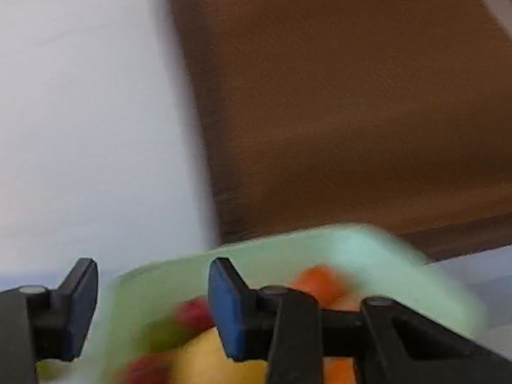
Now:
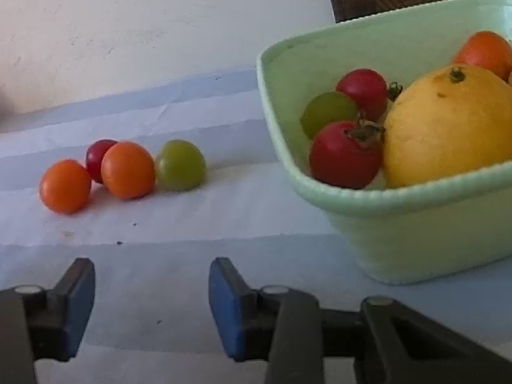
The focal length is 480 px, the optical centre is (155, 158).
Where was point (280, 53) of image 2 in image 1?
[135, 277]
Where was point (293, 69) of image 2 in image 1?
[140, 293]
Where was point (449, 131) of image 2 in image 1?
[218, 376]
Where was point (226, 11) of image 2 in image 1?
[113, 217]
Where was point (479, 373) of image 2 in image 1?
on the gripper
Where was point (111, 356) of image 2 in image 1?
out of view
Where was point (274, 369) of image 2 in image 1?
on the gripper
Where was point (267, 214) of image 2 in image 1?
out of view
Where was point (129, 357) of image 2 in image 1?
out of view
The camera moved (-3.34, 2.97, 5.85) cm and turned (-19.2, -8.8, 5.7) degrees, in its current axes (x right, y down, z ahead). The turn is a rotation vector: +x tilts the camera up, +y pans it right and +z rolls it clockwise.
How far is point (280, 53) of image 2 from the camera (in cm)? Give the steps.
Same point in image 1: (135, 277)
Lens distortion: too large to triangulate
Depth by eye ≈ 25.1 cm
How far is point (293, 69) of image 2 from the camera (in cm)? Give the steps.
Same point in image 1: (140, 293)
Lens distortion: too large to triangulate
Depth by eye ≈ 25.1 cm
